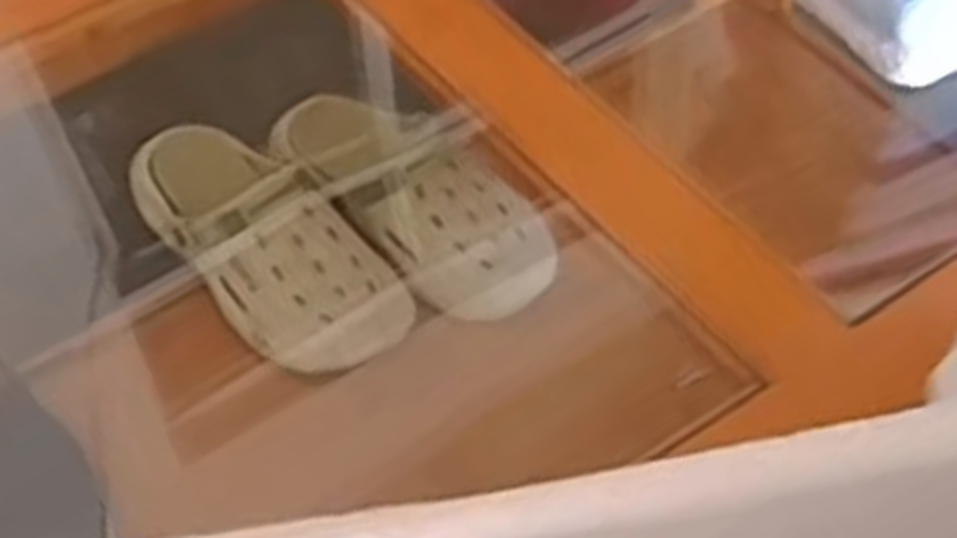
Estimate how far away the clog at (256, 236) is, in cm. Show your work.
Edges: (156, 133), (373, 359)
True size ≈ 23.8 cm
Size in the image = √((373 - 156)² + (359 - 133)²) = 313 px
Focal length ≈ 1340 px
Depth = focal length × true size / size in the image = 1340 × 23.8 / 313 = 101.9 cm
